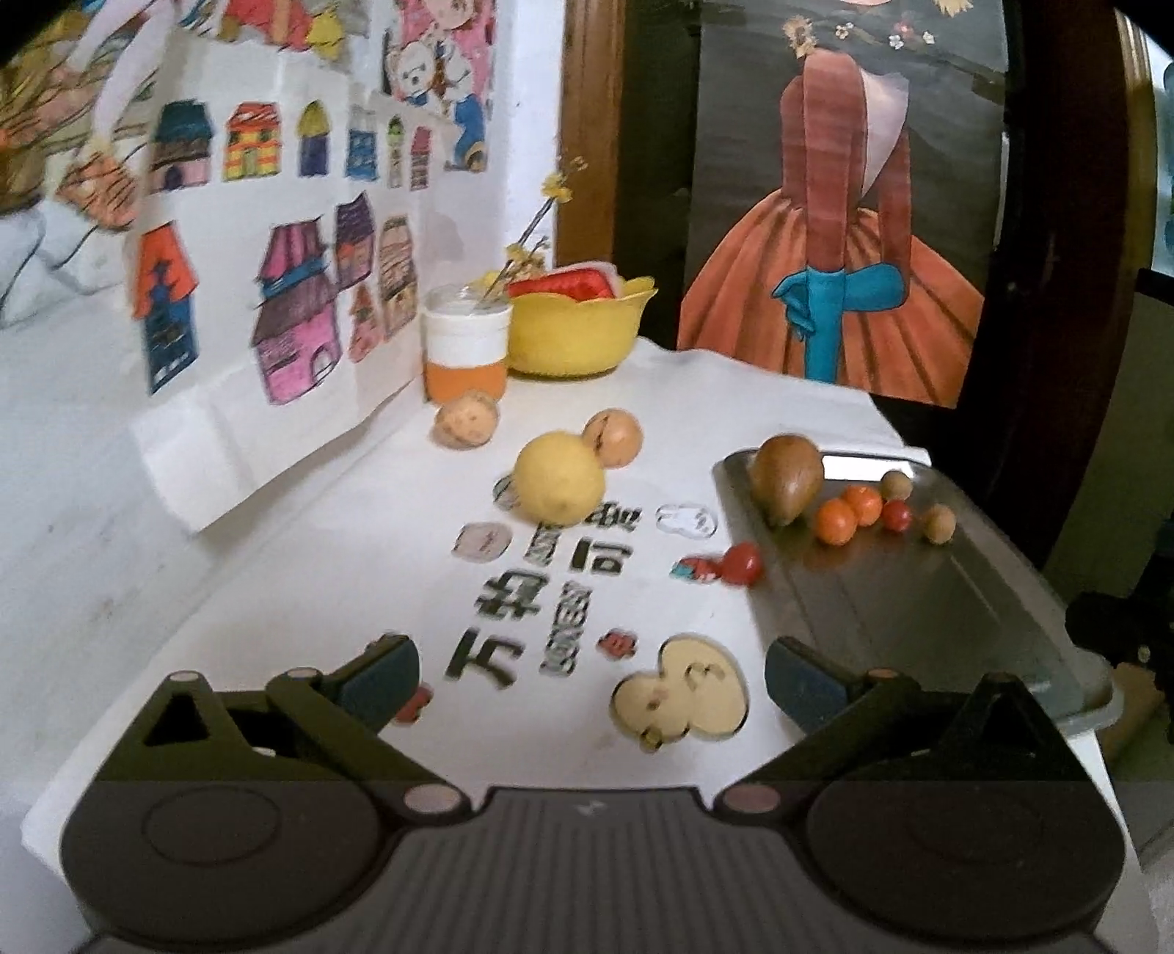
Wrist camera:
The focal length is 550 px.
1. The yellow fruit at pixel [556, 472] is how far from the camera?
31.4 centimetres
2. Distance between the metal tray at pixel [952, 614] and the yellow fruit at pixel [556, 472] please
25.4 centimetres
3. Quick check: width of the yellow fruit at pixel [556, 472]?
5.4 centimetres
